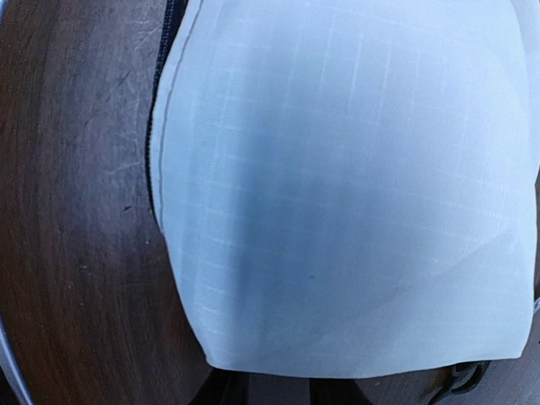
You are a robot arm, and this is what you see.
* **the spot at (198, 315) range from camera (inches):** 2.6
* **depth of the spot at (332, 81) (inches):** 2.4
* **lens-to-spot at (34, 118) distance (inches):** 2.6
